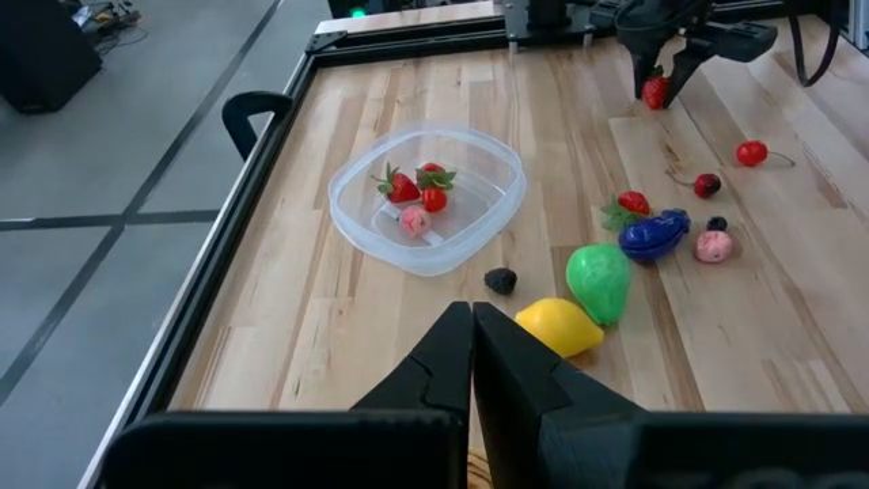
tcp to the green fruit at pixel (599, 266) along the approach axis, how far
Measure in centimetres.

~21.1 cm

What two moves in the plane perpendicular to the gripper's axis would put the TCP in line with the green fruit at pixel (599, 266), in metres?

0.111 m right, 0.070 m down

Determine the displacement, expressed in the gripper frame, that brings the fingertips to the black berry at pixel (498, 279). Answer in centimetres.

4.2 cm right, 9.9 cm down, 25.4 cm forward

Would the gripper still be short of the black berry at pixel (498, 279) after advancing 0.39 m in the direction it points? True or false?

false

